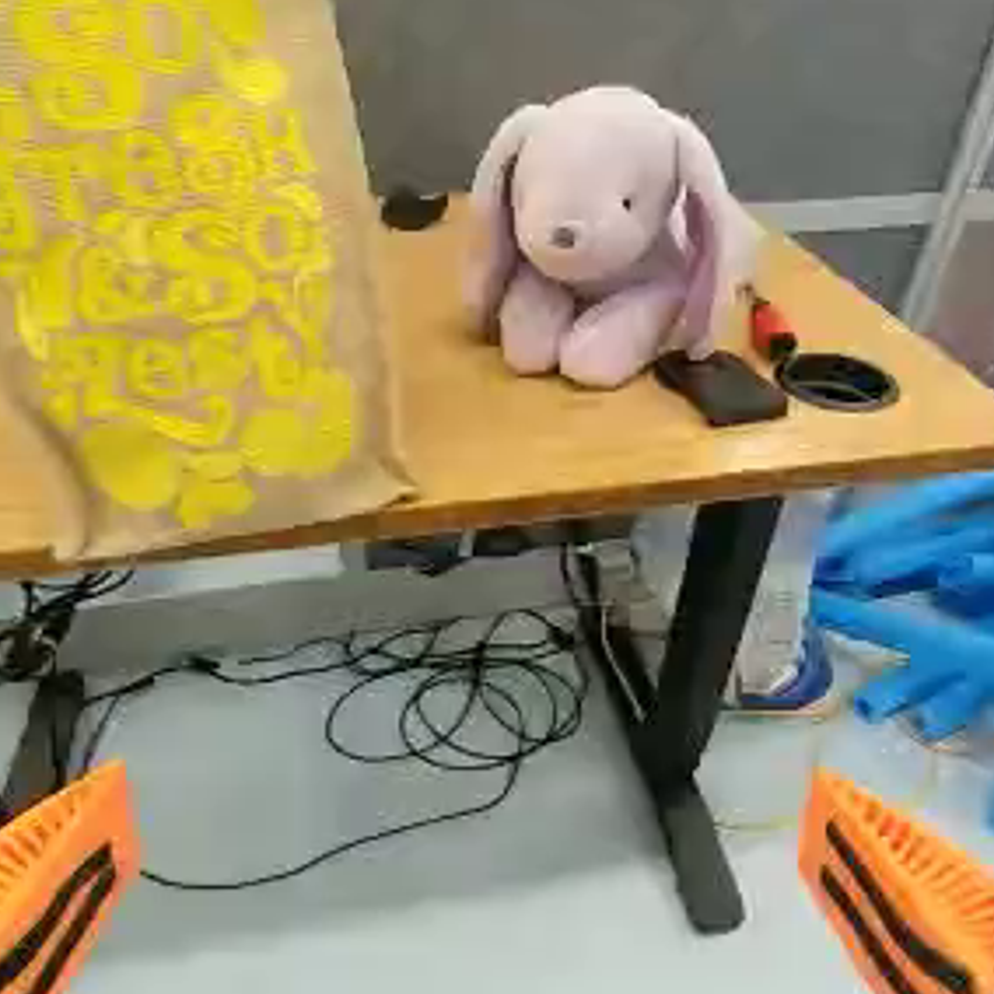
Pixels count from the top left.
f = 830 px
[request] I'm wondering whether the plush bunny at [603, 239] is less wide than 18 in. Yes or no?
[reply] yes
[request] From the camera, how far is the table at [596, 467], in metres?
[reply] ~0.554 m
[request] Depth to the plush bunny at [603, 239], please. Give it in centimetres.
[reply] ~56.0 cm
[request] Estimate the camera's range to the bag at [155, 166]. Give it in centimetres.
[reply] ~38.3 cm
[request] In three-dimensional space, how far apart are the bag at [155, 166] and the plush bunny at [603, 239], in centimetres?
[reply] ~29.9 cm
